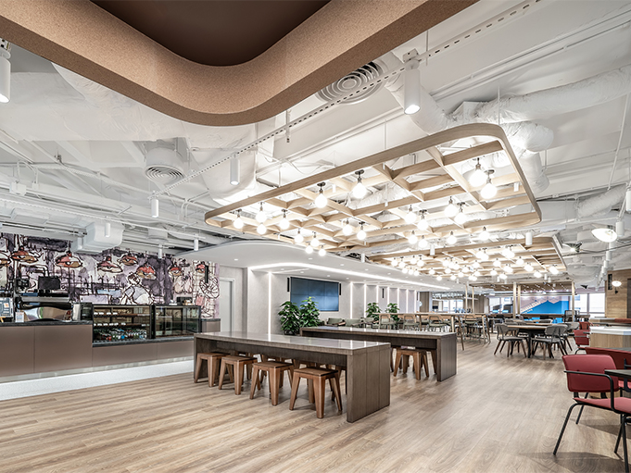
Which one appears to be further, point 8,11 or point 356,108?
point 356,108

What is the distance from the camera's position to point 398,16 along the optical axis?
1.80 metres

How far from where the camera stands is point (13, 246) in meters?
8.68

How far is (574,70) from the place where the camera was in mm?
3621

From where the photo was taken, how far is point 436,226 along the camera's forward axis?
25.8ft

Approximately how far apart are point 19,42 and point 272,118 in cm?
233

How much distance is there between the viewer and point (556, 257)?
38.5 feet

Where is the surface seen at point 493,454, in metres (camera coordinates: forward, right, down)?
(3.88, 1.62, 2.02)

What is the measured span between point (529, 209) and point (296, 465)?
281 inches

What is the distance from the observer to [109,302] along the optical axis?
406 inches

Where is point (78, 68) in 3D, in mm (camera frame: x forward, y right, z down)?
(1900, -1224, -870)

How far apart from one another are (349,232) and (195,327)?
568 cm

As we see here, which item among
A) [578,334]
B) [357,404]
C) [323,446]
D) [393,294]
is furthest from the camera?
[393,294]

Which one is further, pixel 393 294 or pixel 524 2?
pixel 393 294

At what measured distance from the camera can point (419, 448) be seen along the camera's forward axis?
12.9 feet

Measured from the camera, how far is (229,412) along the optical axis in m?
4.86

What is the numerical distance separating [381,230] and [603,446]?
3893 mm

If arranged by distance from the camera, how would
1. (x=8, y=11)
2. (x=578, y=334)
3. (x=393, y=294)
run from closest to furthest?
(x=8, y=11), (x=578, y=334), (x=393, y=294)

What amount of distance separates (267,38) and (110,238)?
22.5ft

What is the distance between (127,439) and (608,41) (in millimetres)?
5424

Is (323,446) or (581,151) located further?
(581,151)

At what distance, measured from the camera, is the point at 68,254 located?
31.5ft

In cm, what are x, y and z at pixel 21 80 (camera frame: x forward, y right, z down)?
(290, -236, -125)
